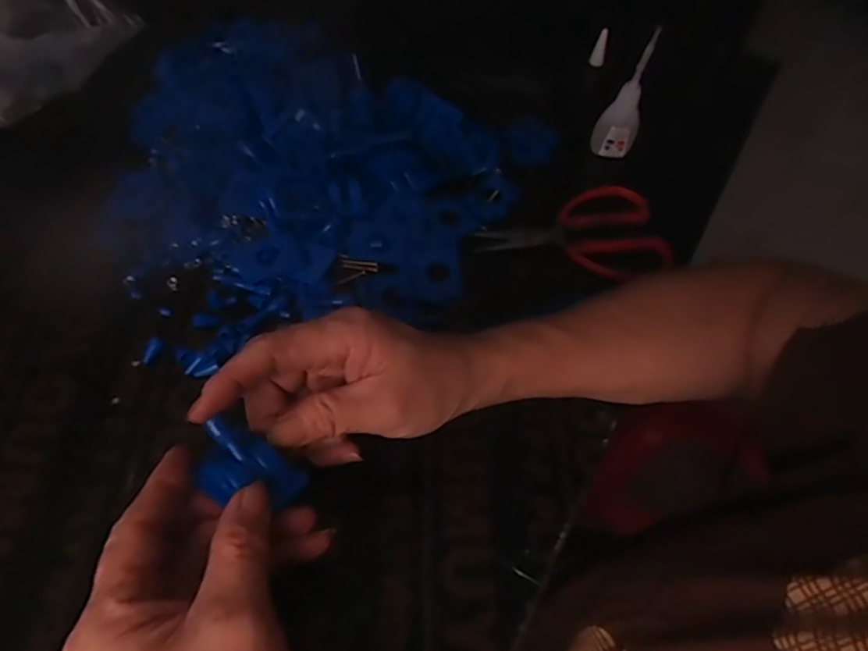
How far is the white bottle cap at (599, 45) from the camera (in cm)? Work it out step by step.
Endpoints: (607, 28), (594, 67)
Physical span: about 4.0 cm
Span in the image = sqrt((607 - 594)^2 + (67 - 28)^2) = 41 px
Focal length: about 590 px
Depth = focal length * physical span / span in the image = 590 * 4.0 / 41 = 57.6 cm
